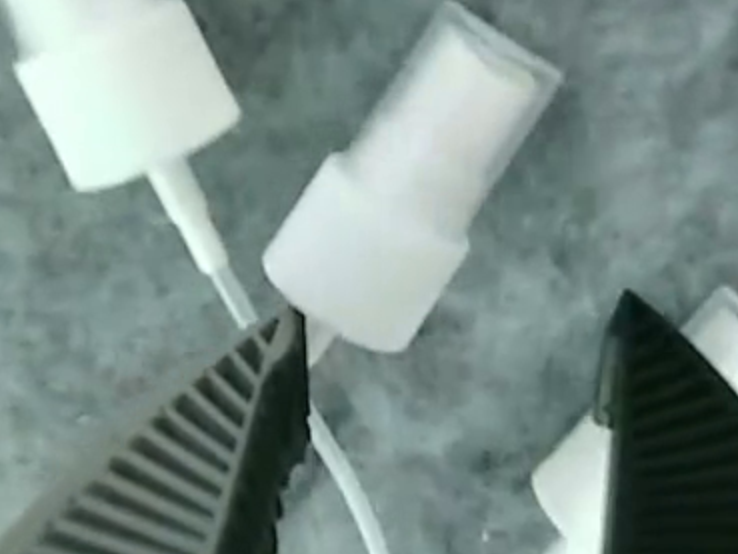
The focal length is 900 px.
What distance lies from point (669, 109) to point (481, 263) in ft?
0.108

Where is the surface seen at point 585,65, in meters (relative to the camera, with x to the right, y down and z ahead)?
(0.028, -0.027, 0.113)

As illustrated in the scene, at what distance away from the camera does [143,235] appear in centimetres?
12.9

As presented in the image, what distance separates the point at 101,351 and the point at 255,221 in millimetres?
33

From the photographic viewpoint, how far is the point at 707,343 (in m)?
0.128

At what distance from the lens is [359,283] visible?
11.6 centimetres

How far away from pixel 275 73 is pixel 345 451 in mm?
62

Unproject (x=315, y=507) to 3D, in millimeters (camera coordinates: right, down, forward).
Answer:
(-9, 38, 151)

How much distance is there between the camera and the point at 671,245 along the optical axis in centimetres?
12.4

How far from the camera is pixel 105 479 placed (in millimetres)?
97

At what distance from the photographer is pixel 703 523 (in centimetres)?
8.8

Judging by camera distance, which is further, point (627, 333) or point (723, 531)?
point (627, 333)

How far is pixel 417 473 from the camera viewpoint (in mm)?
146

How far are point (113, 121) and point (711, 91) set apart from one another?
0.243 feet

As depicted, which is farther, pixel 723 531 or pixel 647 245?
pixel 647 245

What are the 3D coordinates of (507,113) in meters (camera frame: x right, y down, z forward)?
(0.017, -0.020, 0.110)

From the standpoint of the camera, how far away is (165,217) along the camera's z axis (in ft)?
0.419

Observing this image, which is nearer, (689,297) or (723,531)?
(723,531)

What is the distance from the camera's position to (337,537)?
154mm

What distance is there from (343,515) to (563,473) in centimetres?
3.8

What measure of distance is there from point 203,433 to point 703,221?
2.83 inches
